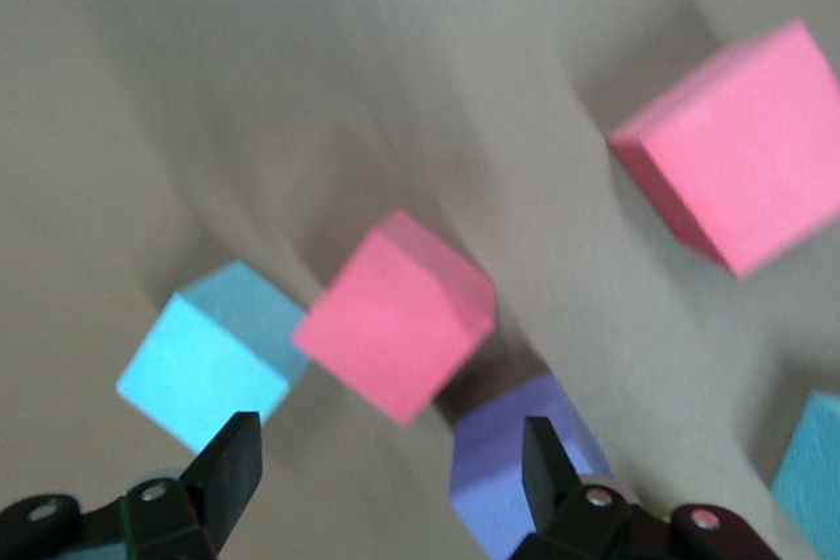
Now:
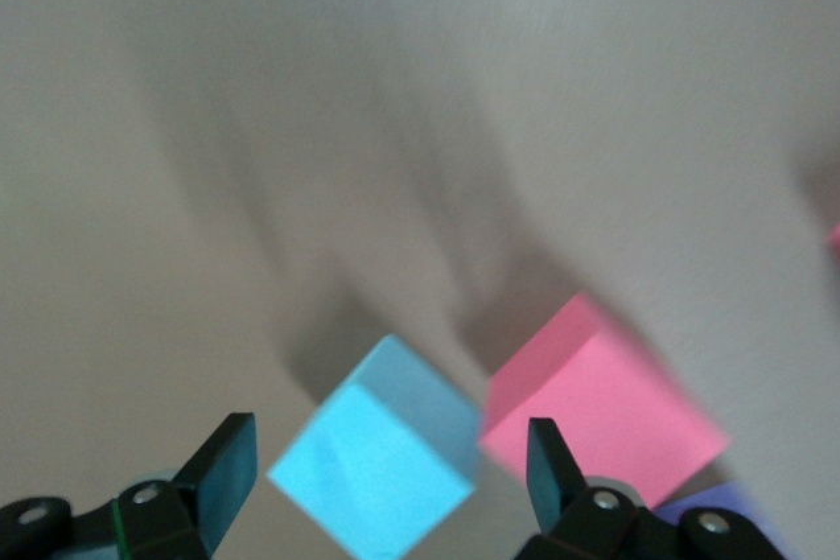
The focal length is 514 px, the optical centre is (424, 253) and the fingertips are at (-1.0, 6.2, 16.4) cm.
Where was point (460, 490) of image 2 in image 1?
[278, 389]
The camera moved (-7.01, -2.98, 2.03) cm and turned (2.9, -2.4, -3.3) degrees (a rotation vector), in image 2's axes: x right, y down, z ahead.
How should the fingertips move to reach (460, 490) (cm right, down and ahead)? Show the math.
Same point in image 1: (278, 389)
Lens distortion: small
With the camera's turn undone = (278, 389) rotated by (-2.9, 2.4, 3.3) degrees = (291, 407)
Disparity in x = 291 - 460 = -169 px
Pixels from centre = 291 - 424 = -133 px
Depth = (focal length * move right - pixels from centre * move ahead) / disparity = (514 * (-7.01) - (-133) * 2.03) / (-169) = (-3603.14 - (-269.99)) / (-169) = -3333.15 / (-169) = 19.7 cm
Right of the camera = (x - centre x) * depth / focal length = (460 - 424) * 19.7 / 514 = 1.4 cm
Down from the camera = (y - centre y) * depth / focal length = (490 - 253) * 19.7 / 514 = 9.1 cm
From the fingertips = (right, down, depth) - fingertips = (1.4, 9.1, 19.7) - (-1.0, 6.2, 16.4) = (2.4, 2.9, 3.3) cm
If I closed now, would that point be between the fingertips? no
